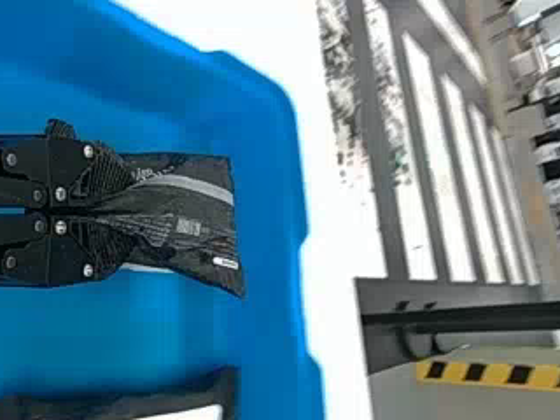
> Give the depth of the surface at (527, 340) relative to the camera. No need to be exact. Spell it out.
Four hundred four centimetres.
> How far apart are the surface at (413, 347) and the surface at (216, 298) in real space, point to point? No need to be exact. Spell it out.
Two hundred ten centimetres.
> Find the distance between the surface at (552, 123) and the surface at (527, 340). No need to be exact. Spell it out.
Five hundred forty-six centimetres.
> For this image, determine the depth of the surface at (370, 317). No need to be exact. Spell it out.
One hundred fifty centimetres.
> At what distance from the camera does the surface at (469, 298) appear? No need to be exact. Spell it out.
Three hundred five centimetres.
